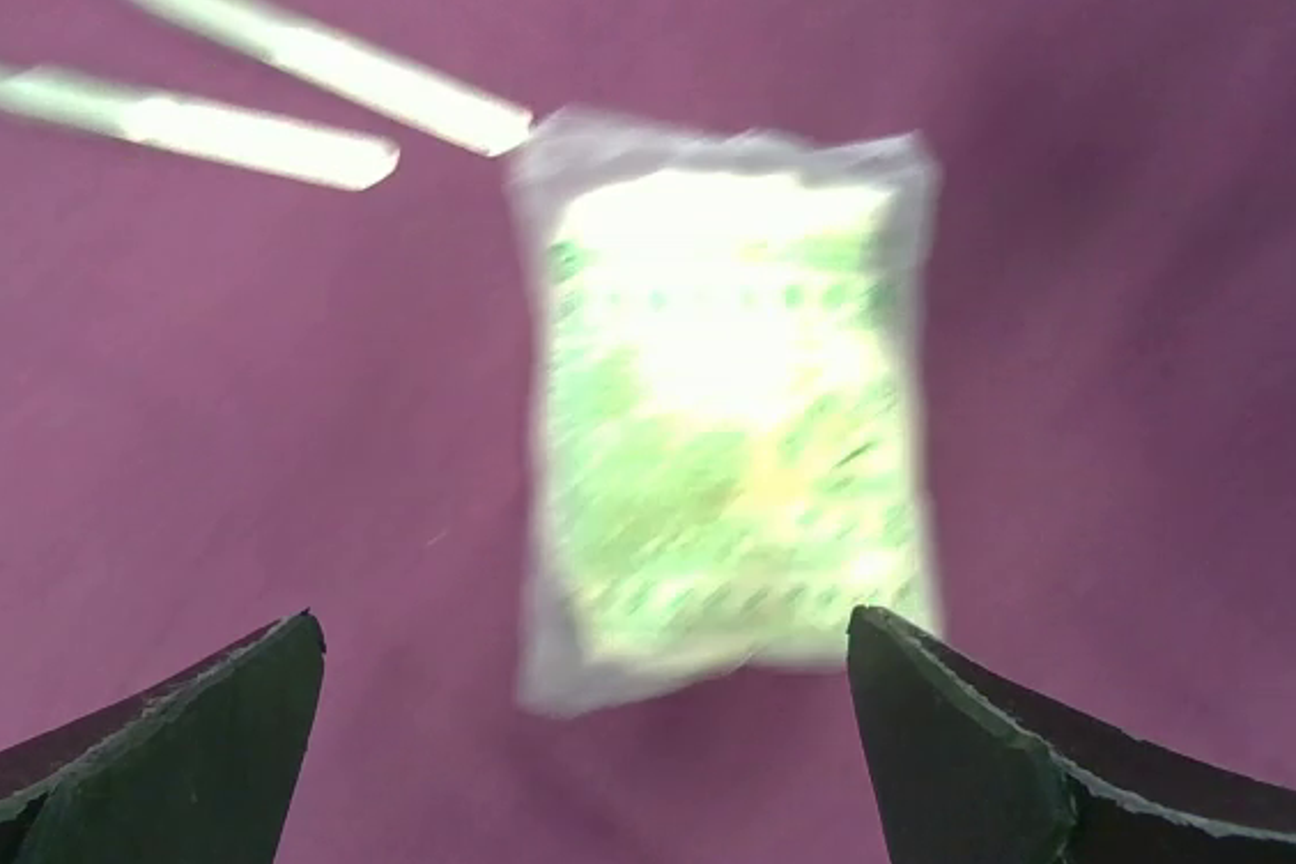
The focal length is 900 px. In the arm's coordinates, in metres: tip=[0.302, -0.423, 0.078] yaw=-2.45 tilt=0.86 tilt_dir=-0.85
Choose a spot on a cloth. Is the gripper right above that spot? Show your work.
Cloth: at (198, 400)
Going straight down, the gripper lands at: (601, 595)
Error right in the picture ≈ -0.096 m
Error up in the picture ≈ 0.043 m
Picture right, in the arm's axes = (cos(yaw), sin(yaw)) = (cos(-2.45), sin(-2.45)) = (-0.770, -0.638)
Picture up, in the arm's axes = (-sin(yaw), cos(yaw)) = (0.638, -0.770)
Move = error right × picture right + error up × picture up = -0.096 × (-0.770, -0.638) + 0.043 × (0.638, -0.770) = (0.101, 0.028) m
New position = tip + move = (0.302, -0.423) + (0.101, 0.028) = (0.403, -0.395) m
Length of the move = √(0.101² + 0.028²) = 0.105 m
Lined up (within 0.02 m)? 0.105 ≥ 0.02, so no
